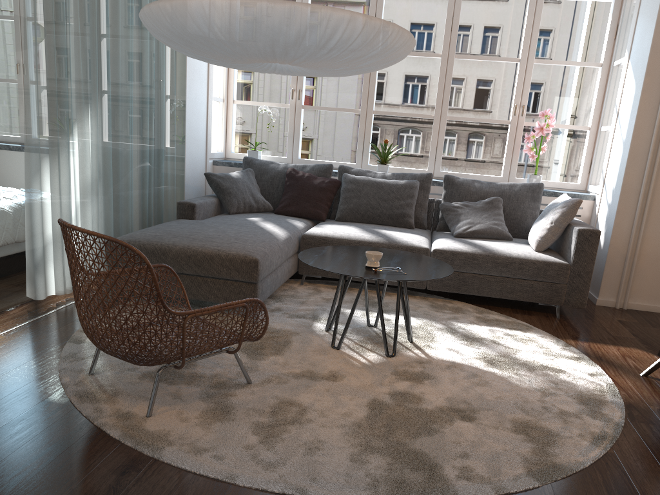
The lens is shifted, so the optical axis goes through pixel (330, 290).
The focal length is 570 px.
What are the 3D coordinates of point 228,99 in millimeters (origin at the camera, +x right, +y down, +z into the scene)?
(-992, -1864, 5570)

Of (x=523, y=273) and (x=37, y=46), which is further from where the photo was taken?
(x=523, y=273)

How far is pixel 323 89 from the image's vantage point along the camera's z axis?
59732mm

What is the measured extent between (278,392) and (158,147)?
2618 mm

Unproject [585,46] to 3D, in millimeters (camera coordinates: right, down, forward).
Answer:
(21730, -20772, 48465)

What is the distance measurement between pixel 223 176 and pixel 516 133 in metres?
2.66

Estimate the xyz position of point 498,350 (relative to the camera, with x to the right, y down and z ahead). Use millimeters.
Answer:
(959, 341, 3242)

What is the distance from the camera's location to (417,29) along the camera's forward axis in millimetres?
56245

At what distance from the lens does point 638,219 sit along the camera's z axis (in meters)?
4.26

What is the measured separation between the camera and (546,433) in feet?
7.66

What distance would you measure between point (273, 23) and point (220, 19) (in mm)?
235

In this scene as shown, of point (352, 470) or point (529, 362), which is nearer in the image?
point (352, 470)

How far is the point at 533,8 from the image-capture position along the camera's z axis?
492 cm

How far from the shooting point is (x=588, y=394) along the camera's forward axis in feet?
9.01

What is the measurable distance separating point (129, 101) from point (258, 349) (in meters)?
2.05

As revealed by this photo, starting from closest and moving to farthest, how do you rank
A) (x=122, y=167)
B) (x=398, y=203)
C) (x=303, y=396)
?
(x=303, y=396) < (x=122, y=167) < (x=398, y=203)

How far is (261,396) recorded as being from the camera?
2.44 m

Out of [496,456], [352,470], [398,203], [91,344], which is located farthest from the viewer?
[398,203]

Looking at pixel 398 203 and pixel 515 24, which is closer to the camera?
pixel 398 203

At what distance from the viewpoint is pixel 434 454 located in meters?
2.09

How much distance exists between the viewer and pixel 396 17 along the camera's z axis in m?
56.8

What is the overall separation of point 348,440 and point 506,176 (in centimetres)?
387

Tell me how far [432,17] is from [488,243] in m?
58.3
